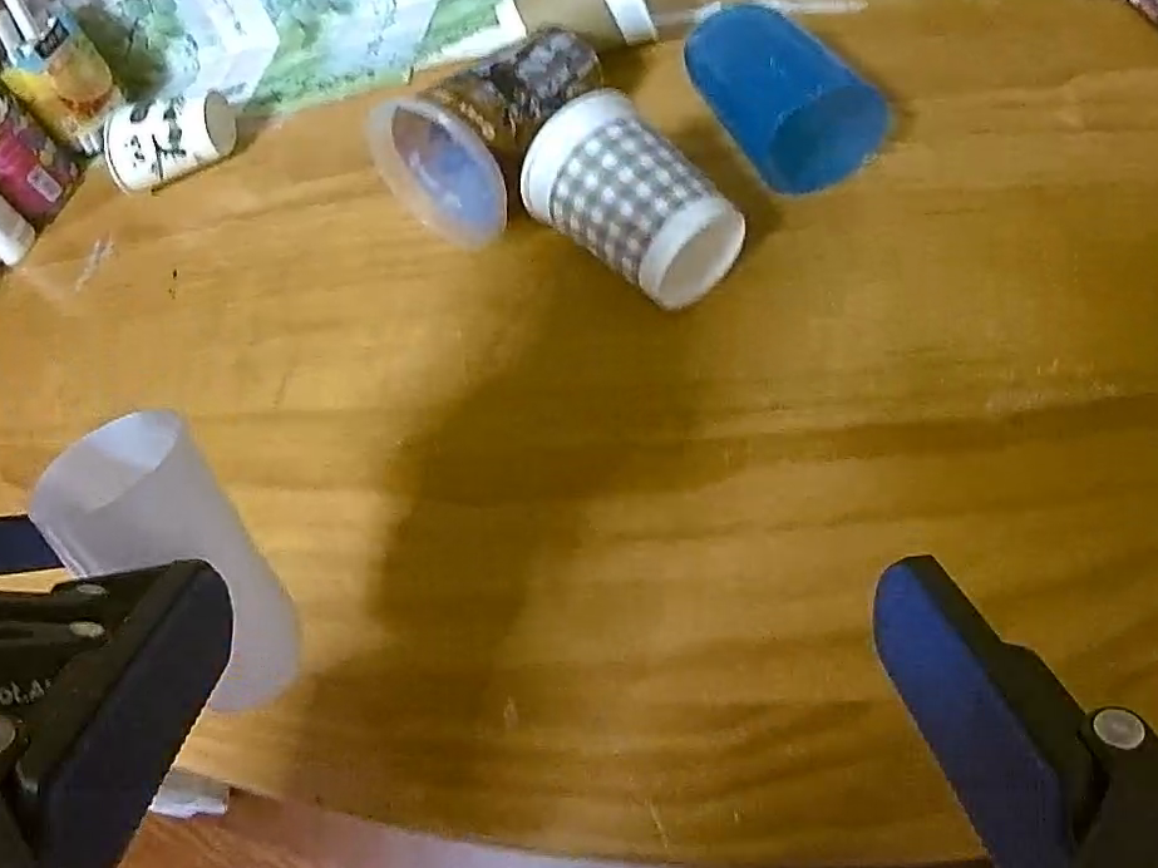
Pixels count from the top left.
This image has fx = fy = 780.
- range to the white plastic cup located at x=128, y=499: 17.7cm
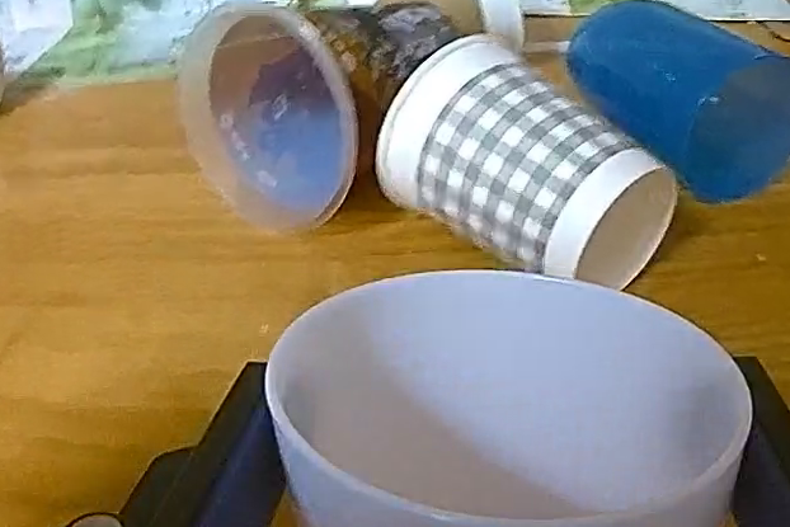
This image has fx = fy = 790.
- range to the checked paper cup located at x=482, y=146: 25.1cm
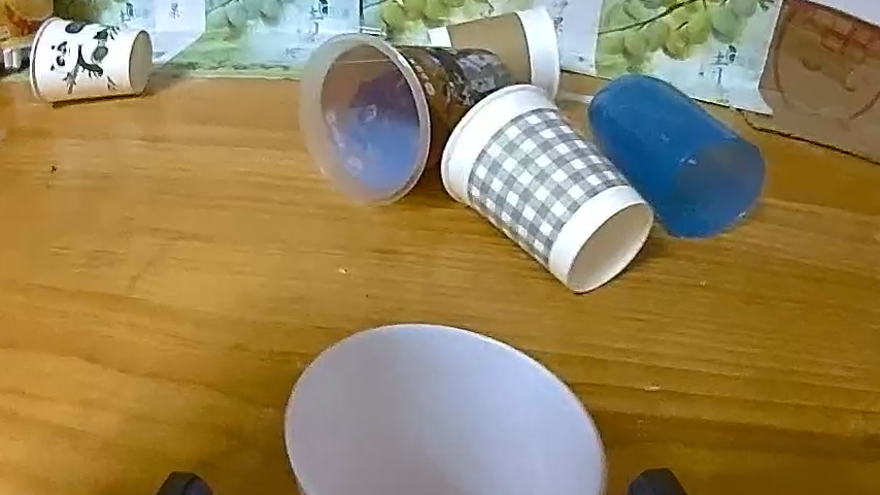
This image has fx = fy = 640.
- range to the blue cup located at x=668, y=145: 30.3cm
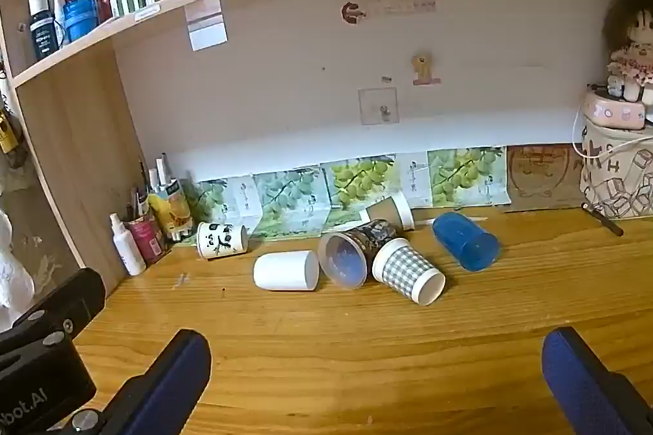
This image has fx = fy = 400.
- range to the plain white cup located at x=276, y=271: 58.6cm
